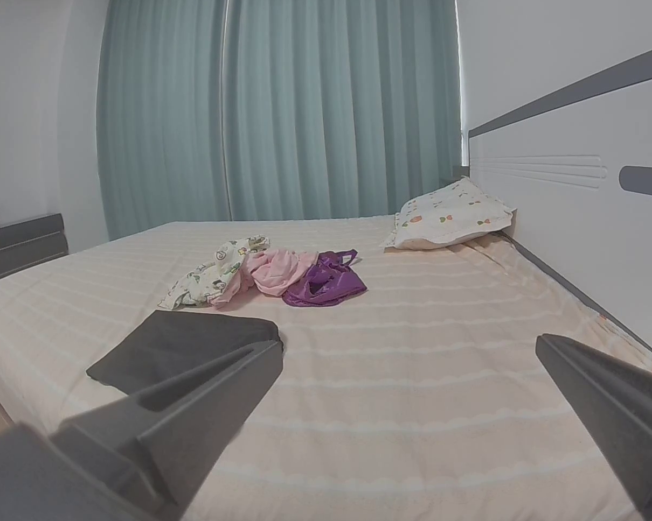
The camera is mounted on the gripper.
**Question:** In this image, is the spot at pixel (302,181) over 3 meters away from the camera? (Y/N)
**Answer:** N

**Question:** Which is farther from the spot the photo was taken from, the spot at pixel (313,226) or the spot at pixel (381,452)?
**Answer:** the spot at pixel (313,226)

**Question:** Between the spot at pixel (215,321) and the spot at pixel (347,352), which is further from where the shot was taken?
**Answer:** the spot at pixel (215,321)

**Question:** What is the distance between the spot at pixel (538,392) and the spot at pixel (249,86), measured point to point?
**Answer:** roughly 2.212 meters

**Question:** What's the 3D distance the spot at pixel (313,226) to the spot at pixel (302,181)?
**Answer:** roughly 0.608 meters

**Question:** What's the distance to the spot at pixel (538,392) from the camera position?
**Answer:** roughly 0.290 meters

